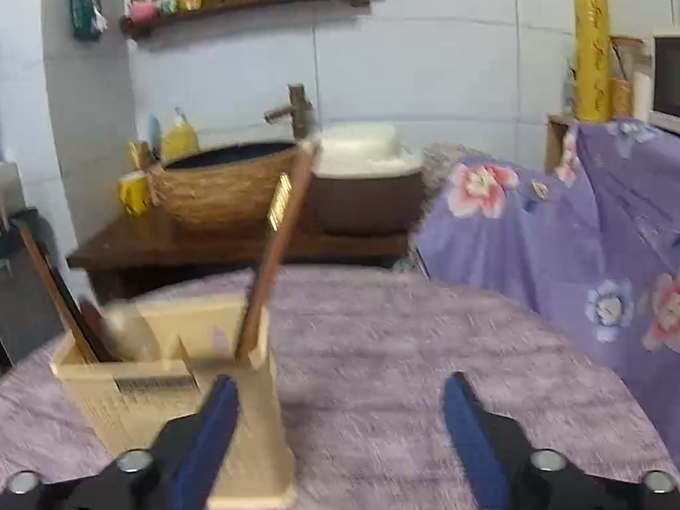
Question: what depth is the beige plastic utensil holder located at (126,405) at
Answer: 22.1 centimeters

